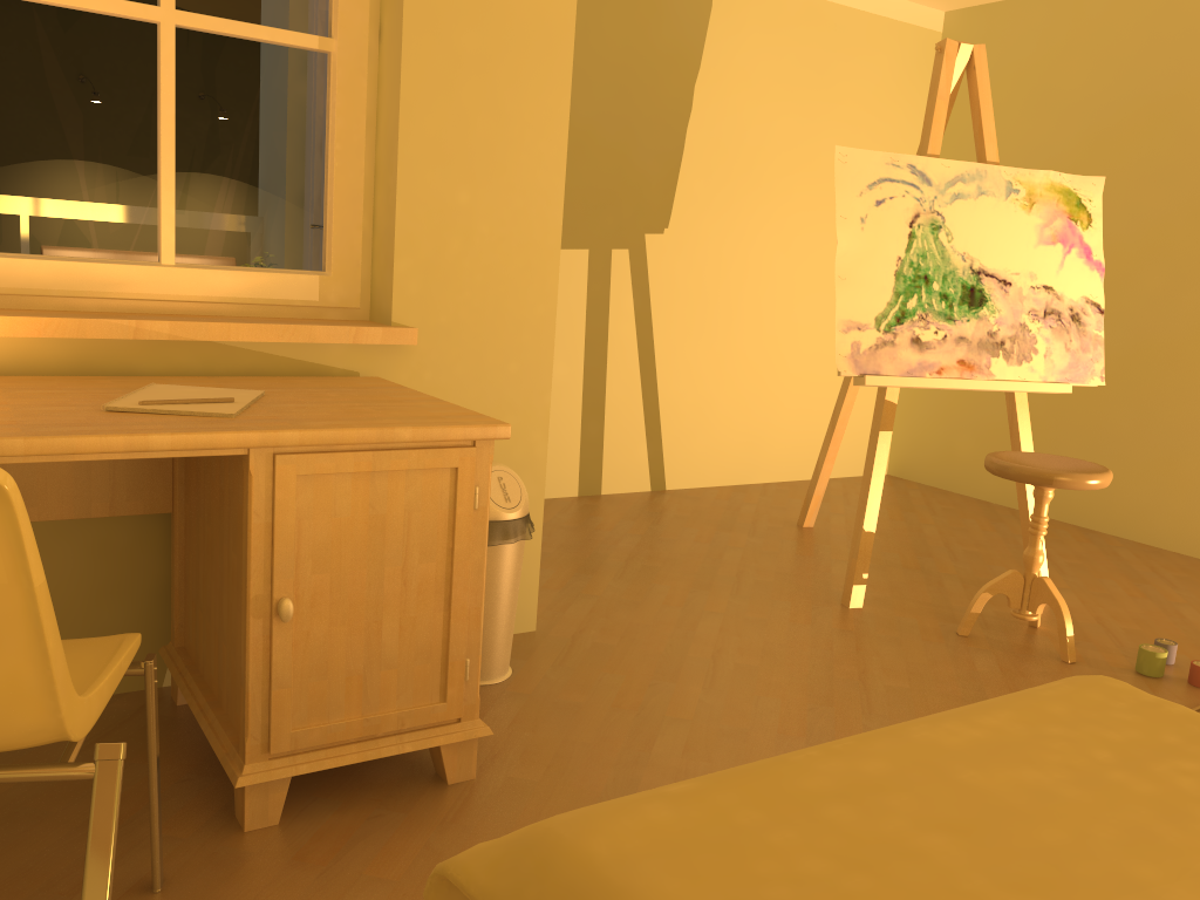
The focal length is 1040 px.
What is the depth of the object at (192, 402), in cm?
190.7
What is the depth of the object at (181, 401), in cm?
183.8
